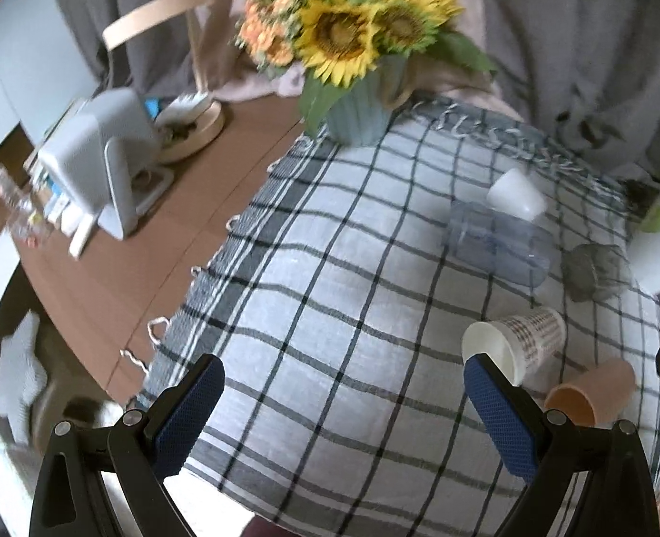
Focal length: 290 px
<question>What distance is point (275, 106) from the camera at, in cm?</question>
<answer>I'd estimate 50.5 centimeters.</answer>
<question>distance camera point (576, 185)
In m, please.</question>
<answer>Depth: 0.356 meters.</answer>
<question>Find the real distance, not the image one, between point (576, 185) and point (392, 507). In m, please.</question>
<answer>0.539 meters</answer>
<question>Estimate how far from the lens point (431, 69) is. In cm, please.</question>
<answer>About 37.2 centimeters from the camera.</answer>
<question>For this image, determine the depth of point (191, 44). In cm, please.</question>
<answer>About 39.3 centimeters.</answer>
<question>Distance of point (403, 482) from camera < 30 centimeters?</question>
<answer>yes</answer>
